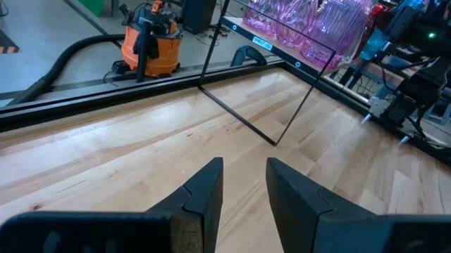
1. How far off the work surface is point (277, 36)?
roughly 15.4 cm
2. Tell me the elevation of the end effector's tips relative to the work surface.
roughly 15.5 cm
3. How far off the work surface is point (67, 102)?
roughly 1.6 cm
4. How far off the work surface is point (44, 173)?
roughly 0.0 cm
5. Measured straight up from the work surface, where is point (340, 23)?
roughly 20.8 cm
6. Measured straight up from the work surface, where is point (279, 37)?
roughly 15.3 cm
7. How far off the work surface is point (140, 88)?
roughly 1.6 cm
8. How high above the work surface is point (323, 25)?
roughly 19.7 cm
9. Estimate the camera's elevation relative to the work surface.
roughly 22.9 cm
